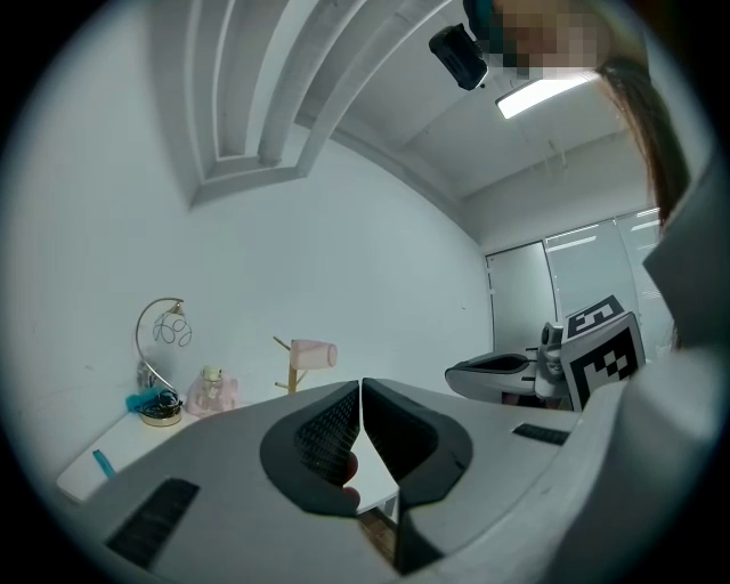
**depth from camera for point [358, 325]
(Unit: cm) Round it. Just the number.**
96

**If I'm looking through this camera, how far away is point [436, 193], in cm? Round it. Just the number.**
222

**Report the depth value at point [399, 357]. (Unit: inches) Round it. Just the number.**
43

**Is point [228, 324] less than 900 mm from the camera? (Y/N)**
Y

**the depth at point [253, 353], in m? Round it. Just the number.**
0.64

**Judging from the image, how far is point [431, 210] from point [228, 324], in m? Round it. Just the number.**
1.99

